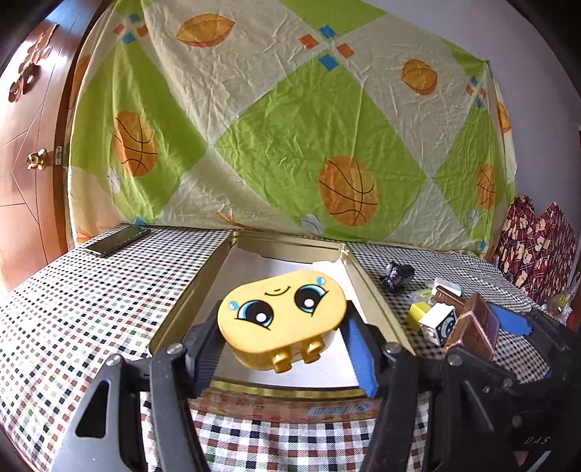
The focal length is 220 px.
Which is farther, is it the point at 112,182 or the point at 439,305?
the point at 112,182

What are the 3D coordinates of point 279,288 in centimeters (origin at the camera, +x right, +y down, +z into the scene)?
(-0.2, 2.0, 10.8)

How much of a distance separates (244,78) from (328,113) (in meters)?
0.198

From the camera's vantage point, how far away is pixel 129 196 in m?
0.427

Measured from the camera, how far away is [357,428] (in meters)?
0.119

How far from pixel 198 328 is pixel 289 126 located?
44.1cm

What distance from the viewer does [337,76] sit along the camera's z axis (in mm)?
379

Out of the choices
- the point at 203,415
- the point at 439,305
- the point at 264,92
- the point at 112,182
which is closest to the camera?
the point at 203,415

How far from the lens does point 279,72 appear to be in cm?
36.6

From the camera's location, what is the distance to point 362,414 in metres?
0.124

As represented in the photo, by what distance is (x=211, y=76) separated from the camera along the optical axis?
1.155ft

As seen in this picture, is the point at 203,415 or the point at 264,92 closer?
the point at 203,415

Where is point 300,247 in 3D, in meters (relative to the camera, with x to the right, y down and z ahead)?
(0.029, -0.002, 0.384)

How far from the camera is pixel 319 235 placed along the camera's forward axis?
54.3cm

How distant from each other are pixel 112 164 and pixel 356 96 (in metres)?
0.597

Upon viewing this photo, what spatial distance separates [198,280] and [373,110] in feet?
1.646

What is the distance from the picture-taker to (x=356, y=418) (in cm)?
12.6

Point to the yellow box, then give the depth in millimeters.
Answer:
(281, 320), 95 millimeters
